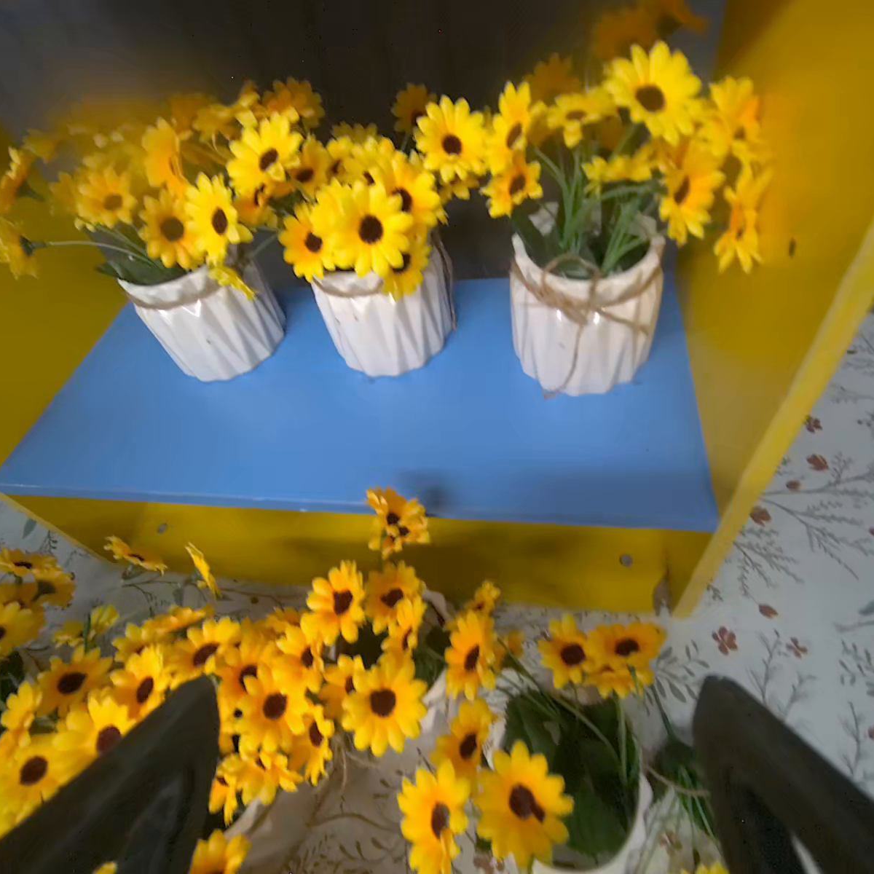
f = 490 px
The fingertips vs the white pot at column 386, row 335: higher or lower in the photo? lower
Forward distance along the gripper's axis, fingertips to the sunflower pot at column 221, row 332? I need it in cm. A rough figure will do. roughly 29 centimetres
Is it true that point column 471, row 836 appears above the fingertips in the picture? no
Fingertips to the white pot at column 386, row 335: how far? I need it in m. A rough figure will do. roughly 0.27 metres
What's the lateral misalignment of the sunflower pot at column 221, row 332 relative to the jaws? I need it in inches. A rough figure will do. left: 7 inches
